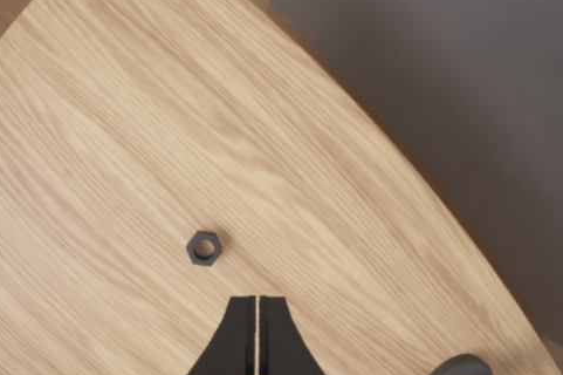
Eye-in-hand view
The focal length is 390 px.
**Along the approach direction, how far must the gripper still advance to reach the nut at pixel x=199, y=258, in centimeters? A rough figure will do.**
17

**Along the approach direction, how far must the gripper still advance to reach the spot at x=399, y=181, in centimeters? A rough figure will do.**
22

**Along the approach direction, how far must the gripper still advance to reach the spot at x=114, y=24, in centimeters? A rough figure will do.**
23

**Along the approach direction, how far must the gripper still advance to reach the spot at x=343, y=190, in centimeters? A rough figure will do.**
21

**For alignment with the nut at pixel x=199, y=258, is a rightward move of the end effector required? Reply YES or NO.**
NO.

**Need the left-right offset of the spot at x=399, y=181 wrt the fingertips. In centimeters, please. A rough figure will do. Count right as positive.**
+12

